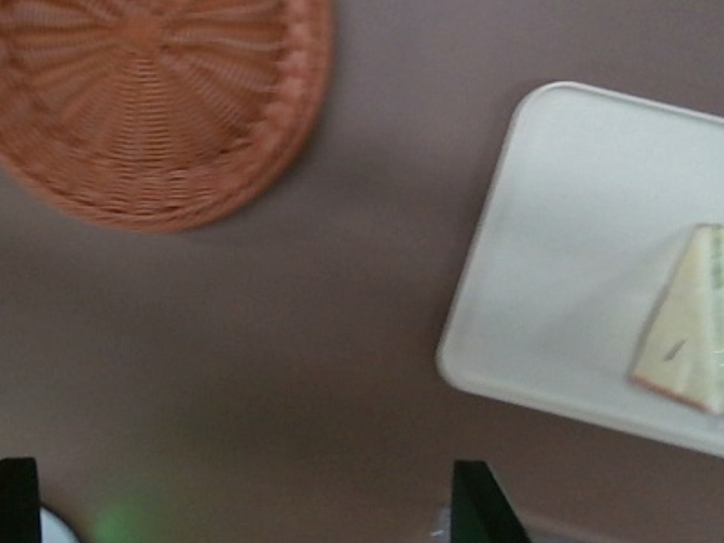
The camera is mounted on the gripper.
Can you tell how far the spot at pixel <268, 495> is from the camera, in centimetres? 67.5 cm.
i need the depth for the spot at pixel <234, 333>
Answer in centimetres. 61.4 cm.
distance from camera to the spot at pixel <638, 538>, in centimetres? 66.4 cm.
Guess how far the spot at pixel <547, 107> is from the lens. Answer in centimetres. 52.9 cm.
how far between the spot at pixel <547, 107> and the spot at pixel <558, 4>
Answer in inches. 2.9 in.
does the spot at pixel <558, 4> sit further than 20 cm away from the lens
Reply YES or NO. YES.
